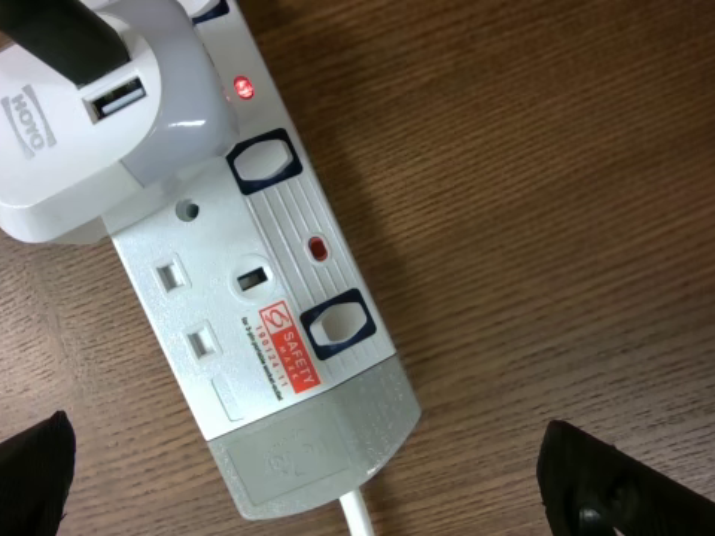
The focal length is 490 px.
Of the two, the spot at column 584, row 322 and the white adapter located at column 73, row 134, which one is farther back?
A. the spot at column 584, row 322
B. the white adapter located at column 73, row 134
Answer:
A
What's the range from the camera to the socket located at column 267, row 298?
A. 5.1 centimetres
B. 14.5 centimetres
C. 10.2 centimetres
D. 7.3 centimetres
Answer:
B
Find the depth of the spot at column 434, row 63.
A. 32.2 centimetres
B. 16.7 centimetres
Answer:
B
